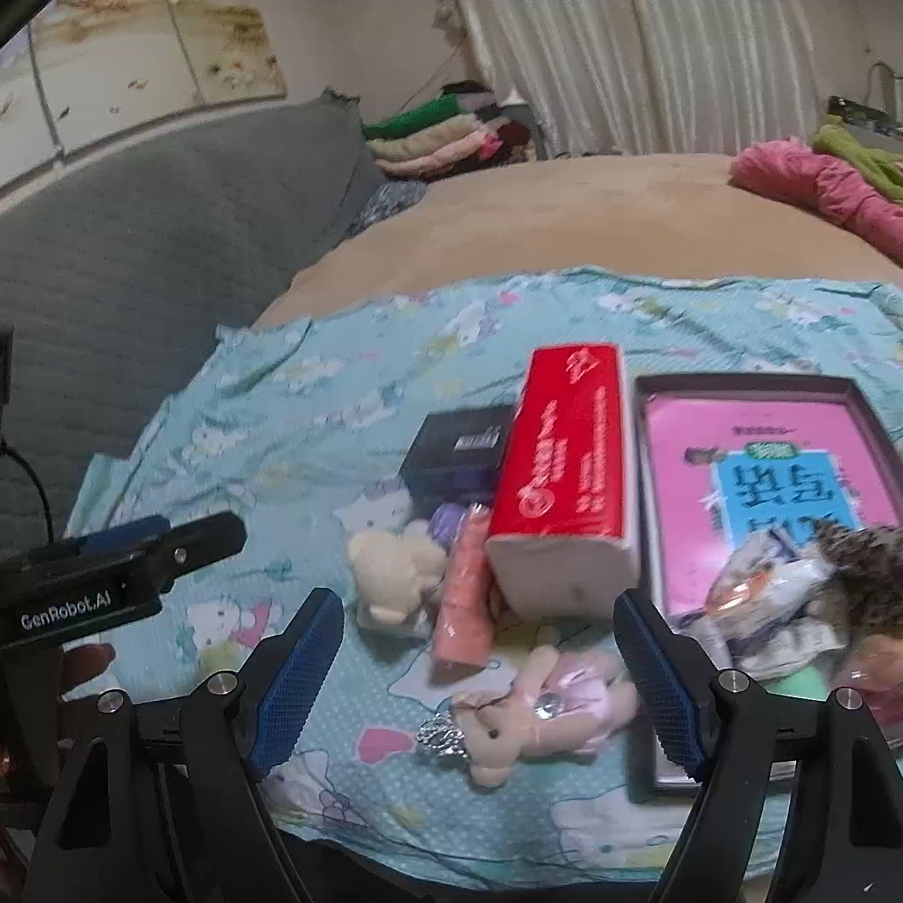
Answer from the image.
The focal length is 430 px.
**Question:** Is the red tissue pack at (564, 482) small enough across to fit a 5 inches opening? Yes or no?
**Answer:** yes

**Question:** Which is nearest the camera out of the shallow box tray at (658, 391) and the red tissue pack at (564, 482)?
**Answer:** Between the shallow box tray at (658, 391) and the red tissue pack at (564, 482), the one closer to the camera is the red tissue pack.

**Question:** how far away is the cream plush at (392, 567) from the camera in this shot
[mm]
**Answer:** The z-distance from the camera to the cream plush at (392, 567) is 252 millimetres.

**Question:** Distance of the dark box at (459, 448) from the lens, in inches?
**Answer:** Seen from the camera, the dark box at (459, 448) lies at a depth of 11.7 inches.

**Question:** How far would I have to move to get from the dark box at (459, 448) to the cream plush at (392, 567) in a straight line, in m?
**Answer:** As the crow flies, the dark box at (459, 448) to the cream plush at (392, 567) is 0.095 metres.

